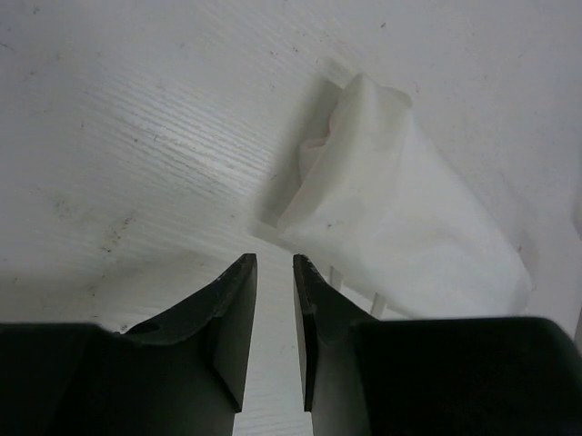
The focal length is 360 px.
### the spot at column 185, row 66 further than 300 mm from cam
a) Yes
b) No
b

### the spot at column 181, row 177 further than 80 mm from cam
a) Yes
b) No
a

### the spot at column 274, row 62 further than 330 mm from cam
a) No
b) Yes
a

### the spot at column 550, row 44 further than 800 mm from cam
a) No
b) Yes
a

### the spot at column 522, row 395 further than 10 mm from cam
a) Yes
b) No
a

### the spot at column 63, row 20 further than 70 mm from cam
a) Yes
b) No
a

